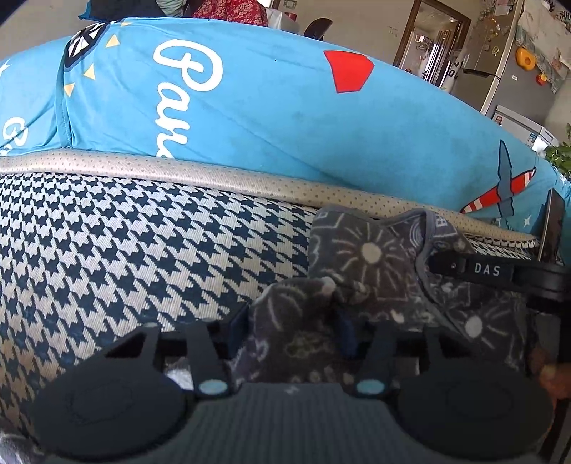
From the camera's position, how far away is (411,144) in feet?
0.93

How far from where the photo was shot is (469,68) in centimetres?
137.5

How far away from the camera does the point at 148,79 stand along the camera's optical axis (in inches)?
8.37

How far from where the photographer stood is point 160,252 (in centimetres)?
18.2

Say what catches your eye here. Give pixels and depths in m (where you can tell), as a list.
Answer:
- houndstooth cushion [142,257]: 0.175 m
- dark grey fleece garment [375,271]

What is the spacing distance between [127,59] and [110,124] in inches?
3.09

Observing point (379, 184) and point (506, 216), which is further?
point (506, 216)

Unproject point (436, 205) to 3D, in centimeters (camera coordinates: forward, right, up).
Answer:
(32.2, 19.7, 5.6)

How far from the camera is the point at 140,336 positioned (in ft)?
0.26

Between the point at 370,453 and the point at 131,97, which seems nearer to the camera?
the point at 370,453

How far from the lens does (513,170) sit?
1.013ft

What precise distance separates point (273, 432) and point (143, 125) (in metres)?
0.30

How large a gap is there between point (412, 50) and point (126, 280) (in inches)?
189.38

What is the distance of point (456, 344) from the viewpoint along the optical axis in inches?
2.94

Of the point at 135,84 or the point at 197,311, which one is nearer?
the point at 197,311

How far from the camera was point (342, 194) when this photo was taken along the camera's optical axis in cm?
28.7

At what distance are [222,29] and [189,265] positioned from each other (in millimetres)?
251

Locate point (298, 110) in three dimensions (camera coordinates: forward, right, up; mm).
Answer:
(255, 7, 143)
